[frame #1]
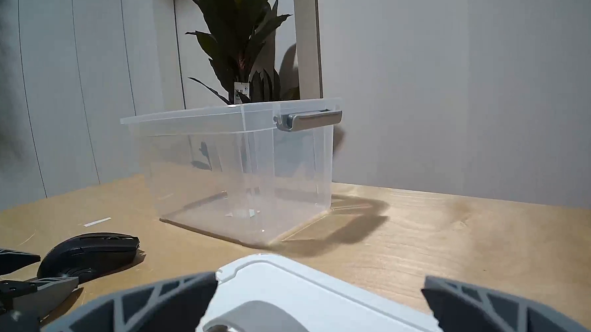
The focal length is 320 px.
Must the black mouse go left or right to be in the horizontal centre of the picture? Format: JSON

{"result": "right"}

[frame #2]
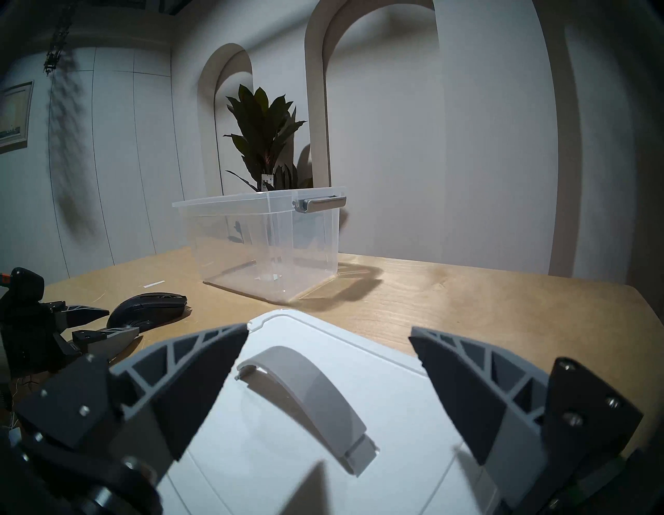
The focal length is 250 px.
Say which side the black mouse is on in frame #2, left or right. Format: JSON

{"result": "left"}

